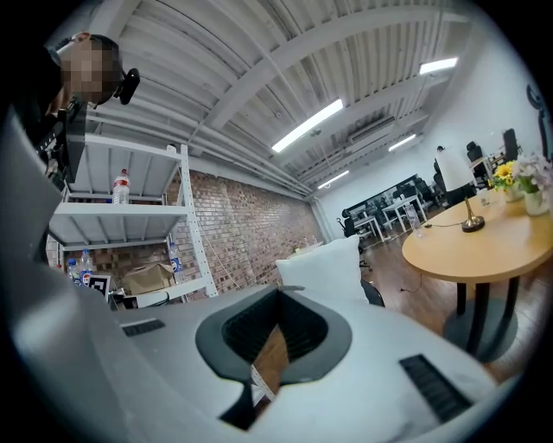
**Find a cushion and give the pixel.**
x=324, y=269

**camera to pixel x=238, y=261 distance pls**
5.1 ft

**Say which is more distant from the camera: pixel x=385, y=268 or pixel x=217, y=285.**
pixel x=385, y=268

